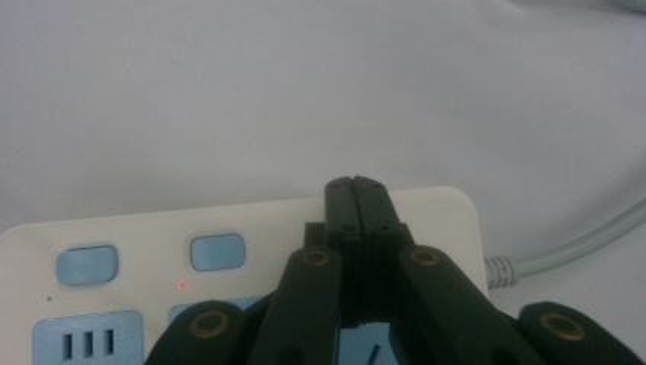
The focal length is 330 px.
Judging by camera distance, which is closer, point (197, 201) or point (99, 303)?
point (99, 303)

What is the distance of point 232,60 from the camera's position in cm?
15.2

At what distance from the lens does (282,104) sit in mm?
152

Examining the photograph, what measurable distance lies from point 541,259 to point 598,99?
0.09m

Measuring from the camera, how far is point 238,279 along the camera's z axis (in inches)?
4.39

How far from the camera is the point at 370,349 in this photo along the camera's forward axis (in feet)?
0.35

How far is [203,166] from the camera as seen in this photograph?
14.6 centimetres

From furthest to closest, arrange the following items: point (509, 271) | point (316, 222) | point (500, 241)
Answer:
point (500, 241) > point (509, 271) > point (316, 222)

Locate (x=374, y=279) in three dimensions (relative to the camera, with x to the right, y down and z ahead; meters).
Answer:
(0.012, 0.023, 0.079)

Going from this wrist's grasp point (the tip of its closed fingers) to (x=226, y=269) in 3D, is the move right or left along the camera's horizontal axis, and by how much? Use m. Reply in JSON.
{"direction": "left", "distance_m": 0.041}

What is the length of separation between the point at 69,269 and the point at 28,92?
0.295 feet

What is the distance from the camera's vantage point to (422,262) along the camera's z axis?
0.231 feet

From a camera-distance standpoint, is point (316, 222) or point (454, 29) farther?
point (454, 29)

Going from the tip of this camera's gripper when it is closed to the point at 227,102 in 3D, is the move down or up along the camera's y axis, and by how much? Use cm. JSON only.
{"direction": "up", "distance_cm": 4.3}

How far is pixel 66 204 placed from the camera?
0.458 feet

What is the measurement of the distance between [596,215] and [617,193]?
16 millimetres

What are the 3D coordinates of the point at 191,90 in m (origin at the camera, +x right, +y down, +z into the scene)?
(-0.059, -0.042, 0.149)

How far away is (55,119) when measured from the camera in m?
0.14

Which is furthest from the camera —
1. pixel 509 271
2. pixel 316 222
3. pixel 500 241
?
pixel 500 241

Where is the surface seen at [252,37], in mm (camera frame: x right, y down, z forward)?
(-33, -68, 154)

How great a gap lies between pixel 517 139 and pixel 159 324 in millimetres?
169

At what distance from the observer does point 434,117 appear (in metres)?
0.16

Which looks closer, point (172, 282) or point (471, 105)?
point (172, 282)

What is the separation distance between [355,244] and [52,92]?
154 mm

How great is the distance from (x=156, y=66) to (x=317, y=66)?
73mm

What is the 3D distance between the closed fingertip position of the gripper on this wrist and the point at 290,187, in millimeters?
42

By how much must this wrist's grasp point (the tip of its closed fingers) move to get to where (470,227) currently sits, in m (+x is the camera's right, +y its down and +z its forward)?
(0.045, 0.010, 0.008)
